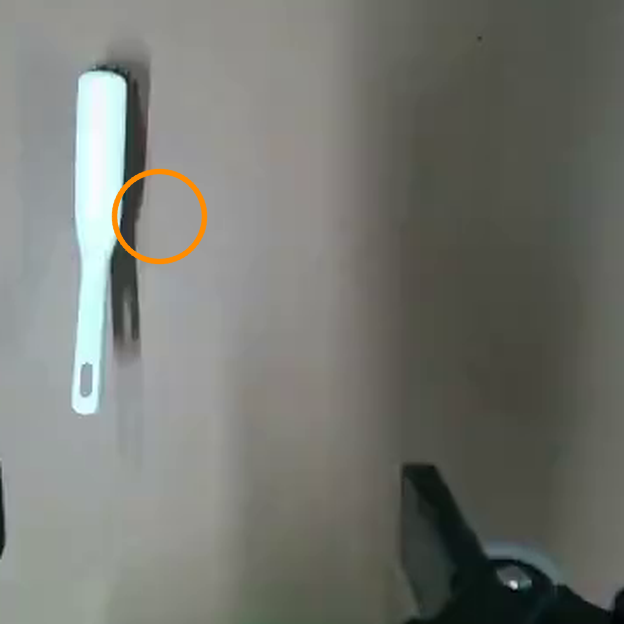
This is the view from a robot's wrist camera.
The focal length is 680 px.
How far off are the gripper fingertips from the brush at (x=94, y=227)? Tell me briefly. Distance from the fingertips to the brush at (x=94, y=227): 42.9 cm.
